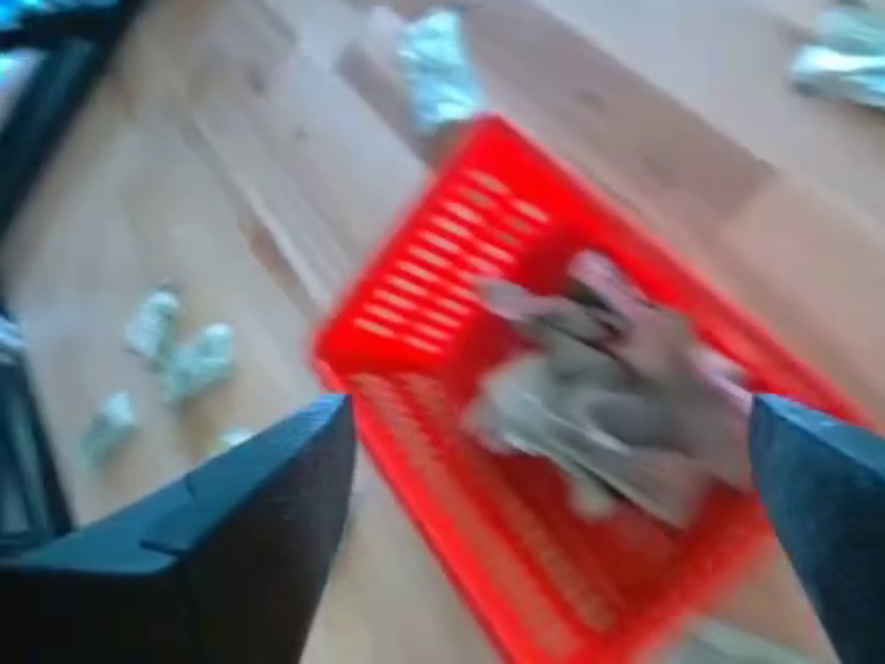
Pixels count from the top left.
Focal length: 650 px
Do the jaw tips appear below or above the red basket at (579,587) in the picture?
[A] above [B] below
A
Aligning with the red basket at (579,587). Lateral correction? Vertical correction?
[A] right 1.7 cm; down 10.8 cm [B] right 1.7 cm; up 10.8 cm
A
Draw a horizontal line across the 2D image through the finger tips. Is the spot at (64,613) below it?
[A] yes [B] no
A
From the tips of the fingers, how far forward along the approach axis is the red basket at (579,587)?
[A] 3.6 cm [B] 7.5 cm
B
